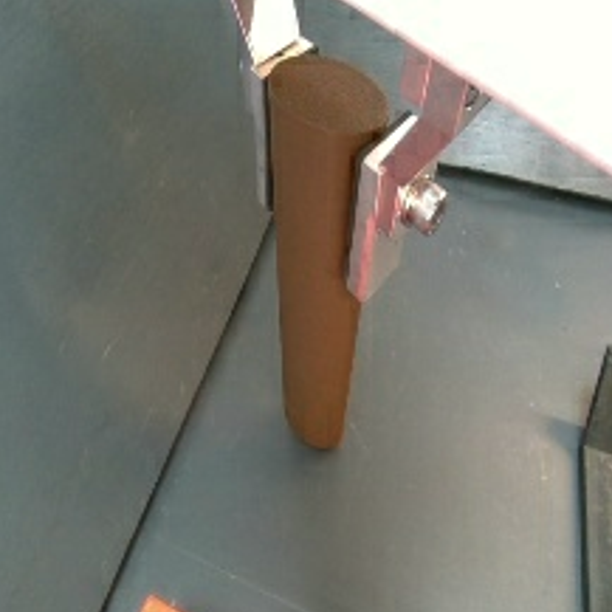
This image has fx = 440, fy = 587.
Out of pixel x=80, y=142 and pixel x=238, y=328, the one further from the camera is pixel x=238, y=328.
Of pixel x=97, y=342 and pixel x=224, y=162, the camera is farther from pixel x=224, y=162.
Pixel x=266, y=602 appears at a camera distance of 21 cm.
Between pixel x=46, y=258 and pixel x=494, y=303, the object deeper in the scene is pixel x=494, y=303.
